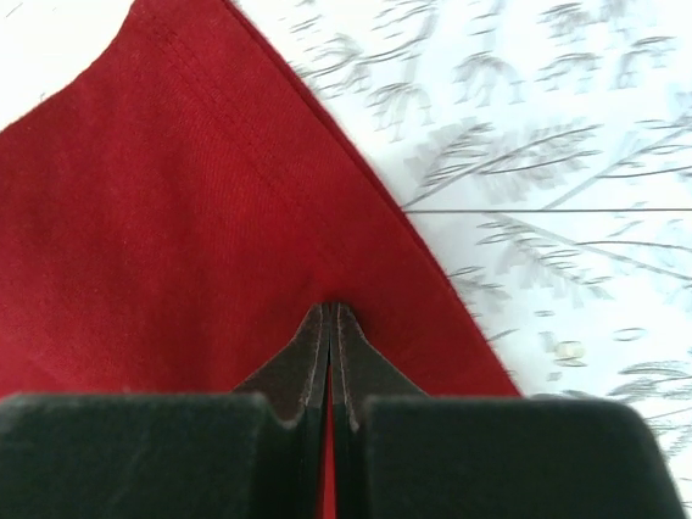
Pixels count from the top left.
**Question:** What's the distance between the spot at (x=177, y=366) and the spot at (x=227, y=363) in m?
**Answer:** 0.018 metres

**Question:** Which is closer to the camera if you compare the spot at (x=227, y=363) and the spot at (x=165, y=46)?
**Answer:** the spot at (x=165, y=46)

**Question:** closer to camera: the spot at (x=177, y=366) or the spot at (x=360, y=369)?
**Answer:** the spot at (x=360, y=369)

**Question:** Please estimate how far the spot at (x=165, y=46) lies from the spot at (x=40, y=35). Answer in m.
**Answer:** 0.045 metres

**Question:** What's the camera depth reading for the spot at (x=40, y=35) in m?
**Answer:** 0.144 metres

